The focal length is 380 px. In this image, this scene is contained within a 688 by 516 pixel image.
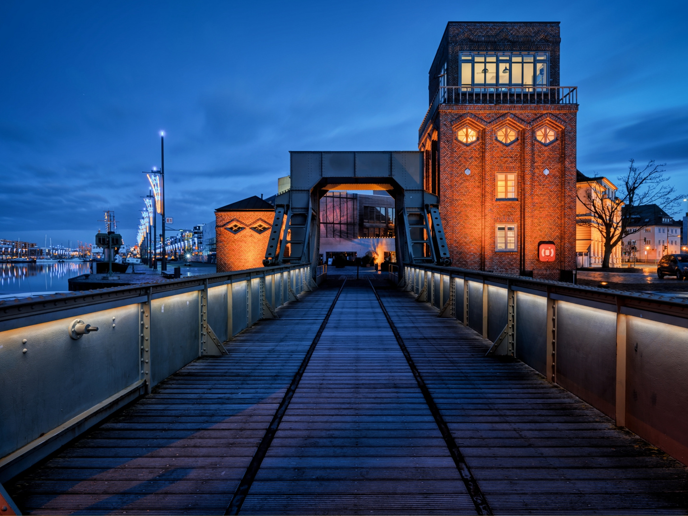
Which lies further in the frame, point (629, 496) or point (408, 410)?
point (408, 410)

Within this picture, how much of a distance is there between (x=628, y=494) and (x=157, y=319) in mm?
5029

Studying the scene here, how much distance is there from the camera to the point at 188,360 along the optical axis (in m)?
5.92

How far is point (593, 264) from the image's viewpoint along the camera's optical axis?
44.2 metres

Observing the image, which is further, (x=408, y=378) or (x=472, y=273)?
(x=472, y=273)

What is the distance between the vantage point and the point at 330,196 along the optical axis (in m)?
53.8

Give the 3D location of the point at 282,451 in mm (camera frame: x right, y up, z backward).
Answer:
(-532, -1678, -3281)

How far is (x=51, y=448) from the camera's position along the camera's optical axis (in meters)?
3.19

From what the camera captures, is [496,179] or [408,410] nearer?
[408,410]

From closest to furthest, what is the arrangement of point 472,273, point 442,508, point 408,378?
point 442,508 → point 408,378 → point 472,273

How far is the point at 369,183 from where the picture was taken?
75.5 ft

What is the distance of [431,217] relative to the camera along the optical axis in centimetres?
2101

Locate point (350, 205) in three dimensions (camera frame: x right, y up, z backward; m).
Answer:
(1.01, 7.65, -54.91)

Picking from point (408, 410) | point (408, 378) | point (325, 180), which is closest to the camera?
point (408, 410)

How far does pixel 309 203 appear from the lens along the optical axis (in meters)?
20.7

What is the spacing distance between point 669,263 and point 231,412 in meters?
32.2

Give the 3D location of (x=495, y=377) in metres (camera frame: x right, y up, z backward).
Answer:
(2.12, -1.67, -5.17)

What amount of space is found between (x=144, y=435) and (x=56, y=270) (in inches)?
3577

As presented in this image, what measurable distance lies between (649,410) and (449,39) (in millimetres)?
25668

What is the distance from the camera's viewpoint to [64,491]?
9.09 ft

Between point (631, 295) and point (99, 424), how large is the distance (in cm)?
520

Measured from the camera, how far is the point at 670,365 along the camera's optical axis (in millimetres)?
2914

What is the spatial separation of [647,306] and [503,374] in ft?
8.12
